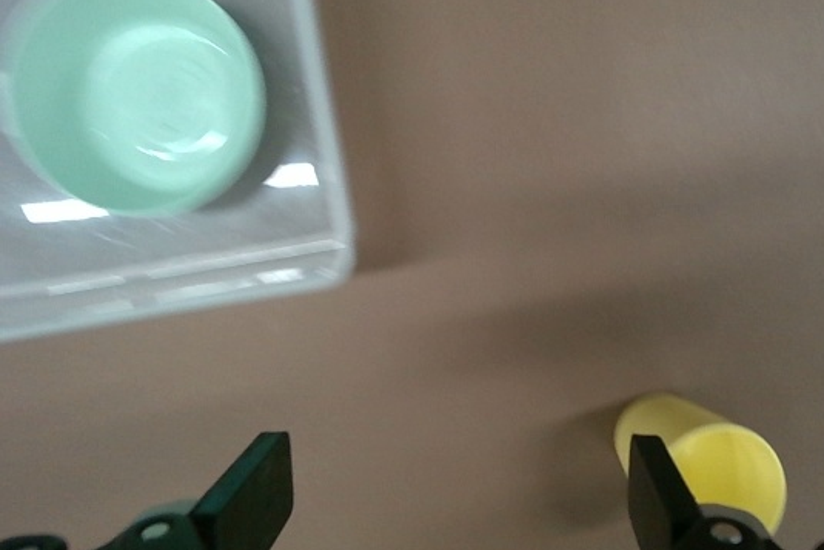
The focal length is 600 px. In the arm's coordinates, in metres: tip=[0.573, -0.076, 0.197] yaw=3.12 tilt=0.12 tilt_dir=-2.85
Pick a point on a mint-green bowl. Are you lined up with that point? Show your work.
Mint-green bowl: at (136, 90)
Spot straight below the gripper: (443, 333)
Error right in the image ≈ -0.170 m
Error up in the image ≈ 0.145 m
Image right, in the arm's axes = (cos(yaw), sin(yaw)) = (cos(3.12), sin(3.12)) = (-1.000, 0.022)
Image up, in the arm's axes = (-sin(yaw), cos(yaw)) = (-0.022, -1.000)
Move = error right * image right + error up * image up = -0.170 * (-1.000, 0.022) + 0.145 * (-0.022, -1.000) = (0.167, -0.149) m
Target = tip + move = (0.573, -0.076) + (0.167, -0.149) = (0.740, -0.225) m
Distance to move = sqrt(0.167^2 + (-0.149)^2) = 0.224 m
Lined up (within 0.02 m)? 0.224 >= 0.02, so no
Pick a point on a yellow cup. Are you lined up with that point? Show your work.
Yellow cup: at (707, 464)
Spot straight below the gripper: (443, 333)
Error right in the image ≈ 0.155 m
Error up in the image ≈ -0.080 m
Image right, in the arm's axes = (cos(yaw), sin(yaw)) = (cos(3.12), sin(3.12)) = (-1.000, 0.022)
Image up, in the arm's axes = (-sin(yaw), cos(yaw)) = (-0.022, -1.000)
Move = error right * image right + error up * image up = 0.155 * (-1.000, 0.022) + (-0.080) * (-0.022, -1.000) = (-0.153, 0.083) m
Target = tip + move = (0.573, -0.076) + (-0.153, 0.083) = (0.420, 0.007) m
Distance to move = sqrt((-0.153)^2 + 0.083^2) = 0.174 m
Lined up (within 0.02 m)? 0.174 >= 0.02, so no
